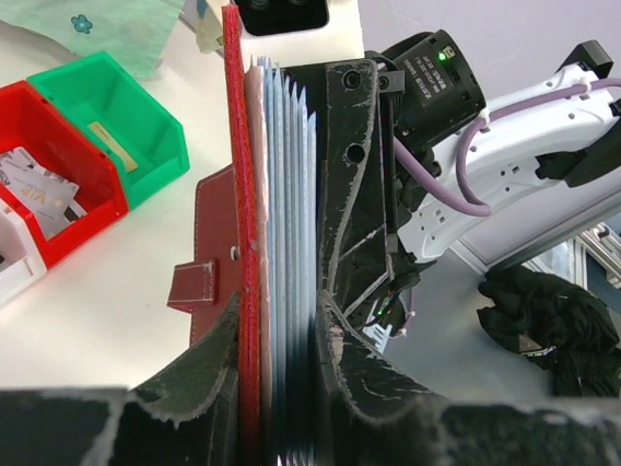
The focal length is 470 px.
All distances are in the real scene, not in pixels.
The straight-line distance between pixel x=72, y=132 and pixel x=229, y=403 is 52.7 centimeters.
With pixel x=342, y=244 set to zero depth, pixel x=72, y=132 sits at 32.0 centimeters.
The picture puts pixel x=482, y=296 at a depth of 93.0 centimeters.
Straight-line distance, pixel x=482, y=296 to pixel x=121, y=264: 68.2 centimeters.
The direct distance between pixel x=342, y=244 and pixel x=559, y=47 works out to 70.8 centimeters.
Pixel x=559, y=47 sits 73.0 centimeters from the camera.
